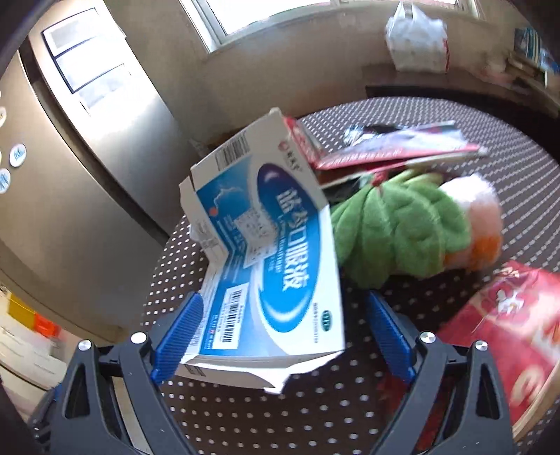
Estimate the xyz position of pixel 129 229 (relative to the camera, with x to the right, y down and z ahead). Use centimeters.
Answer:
(-60.0, -1.9, 69.9)

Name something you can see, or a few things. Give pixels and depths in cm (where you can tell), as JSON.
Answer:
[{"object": "brown dotted cloth", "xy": [314, 413], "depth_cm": 9.2}, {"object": "red bag", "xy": [507, 315]}]

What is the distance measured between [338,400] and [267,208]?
0.133 metres

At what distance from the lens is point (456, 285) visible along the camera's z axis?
10.3 cm

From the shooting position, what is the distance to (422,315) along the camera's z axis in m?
0.104

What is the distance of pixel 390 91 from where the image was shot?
49.5 cm

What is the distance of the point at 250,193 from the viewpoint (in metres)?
0.154

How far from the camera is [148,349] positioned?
0.204 ft

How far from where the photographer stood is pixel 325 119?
0.291 meters

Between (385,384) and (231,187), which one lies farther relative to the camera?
(231,187)

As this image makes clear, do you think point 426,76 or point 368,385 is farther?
point 426,76

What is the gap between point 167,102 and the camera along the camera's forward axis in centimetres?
113.2

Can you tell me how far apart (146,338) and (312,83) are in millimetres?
1183

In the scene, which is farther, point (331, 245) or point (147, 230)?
point (147, 230)

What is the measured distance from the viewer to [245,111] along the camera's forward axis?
1.140 metres

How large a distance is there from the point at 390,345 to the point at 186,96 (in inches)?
60.57

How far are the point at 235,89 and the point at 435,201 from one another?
4.241 ft

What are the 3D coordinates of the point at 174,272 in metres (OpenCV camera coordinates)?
(-0.113, 0.040, 0.205)
